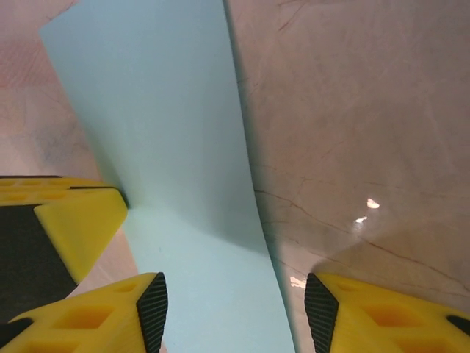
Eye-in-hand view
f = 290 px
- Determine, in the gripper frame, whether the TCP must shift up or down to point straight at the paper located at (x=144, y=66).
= up
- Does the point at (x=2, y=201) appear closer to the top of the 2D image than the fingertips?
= yes
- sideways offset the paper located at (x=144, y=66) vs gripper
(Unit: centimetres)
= left: 3.2
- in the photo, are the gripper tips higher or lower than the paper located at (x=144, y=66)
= lower
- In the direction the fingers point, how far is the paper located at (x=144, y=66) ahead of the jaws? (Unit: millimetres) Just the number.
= 37
